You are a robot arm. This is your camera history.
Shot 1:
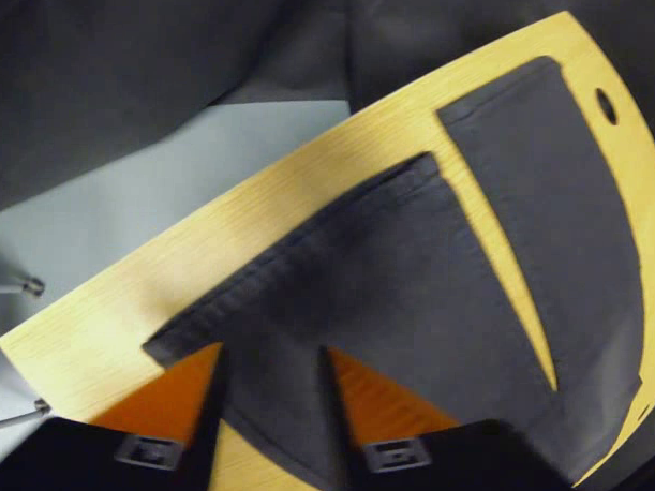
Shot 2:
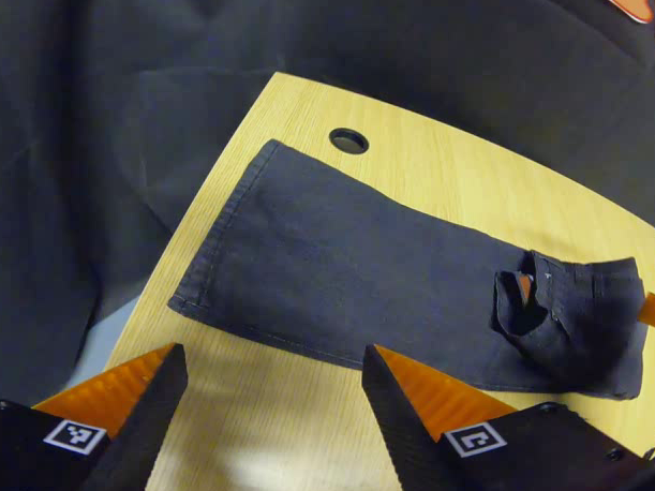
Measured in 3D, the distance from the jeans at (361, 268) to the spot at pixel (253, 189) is 12.6 centimeters.
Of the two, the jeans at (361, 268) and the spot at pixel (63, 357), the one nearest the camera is the jeans at (361, 268).
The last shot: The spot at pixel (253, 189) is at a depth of 30.3 centimeters.
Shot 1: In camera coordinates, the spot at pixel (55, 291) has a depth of 74.0 centimeters.
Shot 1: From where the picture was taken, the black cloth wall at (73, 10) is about 23.9 centimeters away.
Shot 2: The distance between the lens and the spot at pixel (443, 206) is 37.1 centimeters.
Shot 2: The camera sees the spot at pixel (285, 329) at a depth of 24.7 centimeters.
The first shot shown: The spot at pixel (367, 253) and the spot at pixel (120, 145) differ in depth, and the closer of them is the spot at pixel (367, 253).
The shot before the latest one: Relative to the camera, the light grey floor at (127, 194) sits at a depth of 78.4 centimeters.
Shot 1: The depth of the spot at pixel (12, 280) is 67.2 centimeters.
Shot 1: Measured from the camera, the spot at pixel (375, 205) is 19.9 centimeters away.
